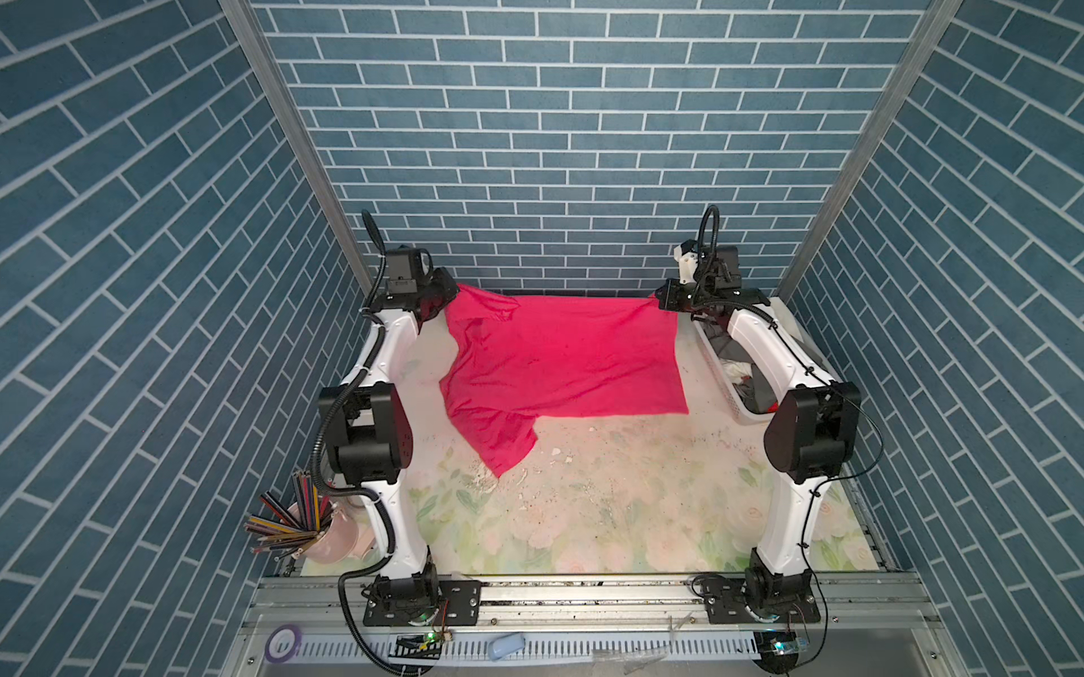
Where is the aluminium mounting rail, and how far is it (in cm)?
(852, 602), 77.0 cm
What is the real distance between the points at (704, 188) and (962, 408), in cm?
64.7
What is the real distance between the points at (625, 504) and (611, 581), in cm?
14.7
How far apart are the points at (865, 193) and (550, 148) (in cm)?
70.0
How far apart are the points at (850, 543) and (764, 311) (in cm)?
54.6
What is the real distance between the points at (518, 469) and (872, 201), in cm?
96.3
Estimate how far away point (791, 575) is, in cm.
64.8
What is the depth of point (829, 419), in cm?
57.3
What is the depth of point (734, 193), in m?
0.99
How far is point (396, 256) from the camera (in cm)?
73.2
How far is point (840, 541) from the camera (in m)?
0.83
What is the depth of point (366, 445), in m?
0.55
